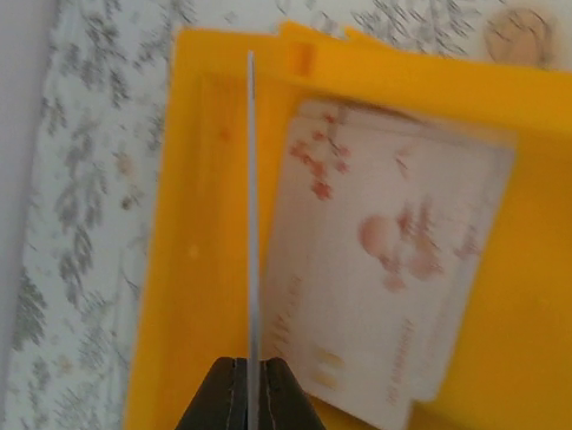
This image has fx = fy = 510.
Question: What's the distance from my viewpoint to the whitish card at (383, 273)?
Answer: 14.9 cm.

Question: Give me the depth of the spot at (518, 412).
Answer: 16.7 cm.

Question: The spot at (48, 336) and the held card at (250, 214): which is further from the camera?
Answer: The spot at (48, 336).

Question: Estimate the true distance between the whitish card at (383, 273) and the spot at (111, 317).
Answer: 16.8 cm.

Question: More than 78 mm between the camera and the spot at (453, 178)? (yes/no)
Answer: Yes.

